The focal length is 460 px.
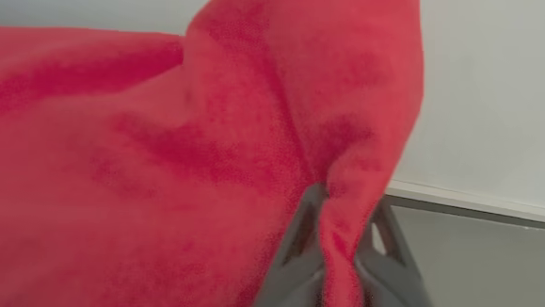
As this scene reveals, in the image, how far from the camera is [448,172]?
581 millimetres

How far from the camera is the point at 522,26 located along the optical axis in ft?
1.322

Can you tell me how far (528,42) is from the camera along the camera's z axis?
1.363ft

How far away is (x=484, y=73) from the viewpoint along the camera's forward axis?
0.450 m

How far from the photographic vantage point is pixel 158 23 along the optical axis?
0.430 meters

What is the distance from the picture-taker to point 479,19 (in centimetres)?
40.1
